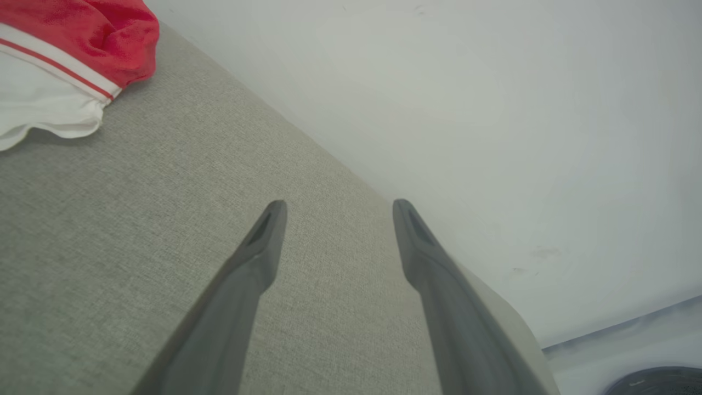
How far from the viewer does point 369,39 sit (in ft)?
1.72

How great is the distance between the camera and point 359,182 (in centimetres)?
44.4

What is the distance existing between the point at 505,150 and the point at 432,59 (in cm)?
27.0

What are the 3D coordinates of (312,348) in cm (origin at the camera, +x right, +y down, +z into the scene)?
(-2.9, 12.6, 21.1)

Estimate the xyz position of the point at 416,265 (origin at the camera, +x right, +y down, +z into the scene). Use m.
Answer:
(0.020, 0.023, 0.081)

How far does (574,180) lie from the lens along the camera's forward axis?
2.083 ft

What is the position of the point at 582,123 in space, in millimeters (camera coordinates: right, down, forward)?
(503, -140, 561)

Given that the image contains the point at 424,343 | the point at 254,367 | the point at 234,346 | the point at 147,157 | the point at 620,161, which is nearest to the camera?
the point at 234,346

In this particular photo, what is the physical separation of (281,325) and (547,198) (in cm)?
72.8

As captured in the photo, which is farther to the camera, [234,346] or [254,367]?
[254,367]

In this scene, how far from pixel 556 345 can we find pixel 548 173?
34.44 inches

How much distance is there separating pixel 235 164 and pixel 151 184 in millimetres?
83

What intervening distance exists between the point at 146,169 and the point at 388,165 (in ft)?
1.74

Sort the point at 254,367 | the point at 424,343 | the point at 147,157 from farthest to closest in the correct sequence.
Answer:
the point at 424,343 → the point at 147,157 → the point at 254,367

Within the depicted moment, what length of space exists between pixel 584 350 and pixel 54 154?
1.54m

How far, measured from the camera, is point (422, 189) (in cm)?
69.9

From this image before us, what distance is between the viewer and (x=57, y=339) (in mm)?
126

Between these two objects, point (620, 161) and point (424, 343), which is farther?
point (620, 161)

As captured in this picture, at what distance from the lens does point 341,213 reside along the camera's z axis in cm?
34.9

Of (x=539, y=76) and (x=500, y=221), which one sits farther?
(x=500, y=221)

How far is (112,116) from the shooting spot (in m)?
0.22

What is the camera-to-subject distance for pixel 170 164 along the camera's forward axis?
0.743 ft

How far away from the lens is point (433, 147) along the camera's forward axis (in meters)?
0.63
